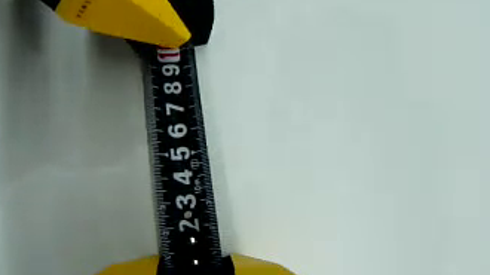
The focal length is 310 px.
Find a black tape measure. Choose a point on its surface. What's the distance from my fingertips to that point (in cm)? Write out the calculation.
Where the fingertips would meet: pixel (209, 252), depth ≈ 12.5 cm
Black tape measure: pixel (189, 240), depth ≈ 11.3 cm
Forward = object depth − fingertip depth = 11.3 − 12.5 = -1.2 cm
Right of the fingertips ≈ -0.8 cm
Down from the fingertips ≈ -1.2 cm
Total distance = √(forward² + right² + down²) = √((-1.2)² + (-0.8)² + (-1.2)²) = 1.9 cm
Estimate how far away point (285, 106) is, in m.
0.145
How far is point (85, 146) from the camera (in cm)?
14.5
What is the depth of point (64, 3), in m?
0.097
